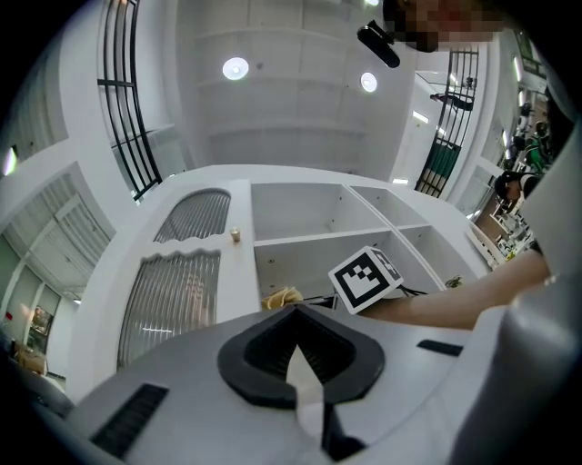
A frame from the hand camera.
- what depth is point x=326, y=163 at
Give it in m.
- 3.72 m
- Depth ordering question: point x=249, y=158 in front of point x=250, y=176 relative to the camera? (yes/no)
- No
- From the camera's point of view, is point x=310, y=187 more than 0.38 m away? (yes/no)
- Yes
- Depth to point x=280, y=135, please. Give it in m.
- 3.03 m
- In three-dimensional space, how far apart are point x=326, y=163 and point x=280, y=135? Give it in m.
- 1.54 m
- Compute the depth of point x=416, y=203 in camera coordinates. Give it in m.
- 1.03 m
